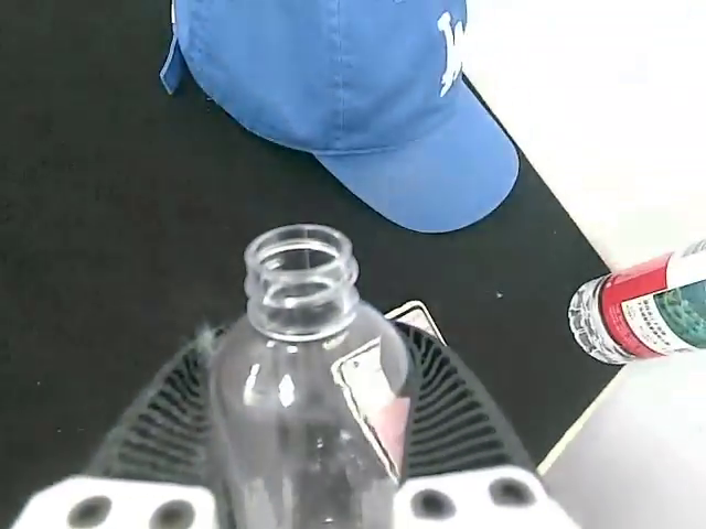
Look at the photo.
> From this vantage point, how far off is the blue cap at (332, 87)?
roughly 27.4 centimeters
> Determine whether the red-labelled bottle at (640, 303) is located at a distance greater than 70 centimeters from the camera. Yes or no?
no
> Can you estimate how far pixel (102, 105) is from pixel (162, 171)?
roughly 5.2 centimeters
> Find the distance between pixel (102, 105) and the camera.
roughly 29.1 centimeters
> For this image, is the camera closer to pixel (162, 171) or not, when compared with pixel (672, 391)? Yes or no?
yes
> Along the viewing direction, how far away is pixel (683, 362)?
roughly 38.1 centimeters
> Report the depth value at pixel (644, 334).
roughly 29.5 centimeters
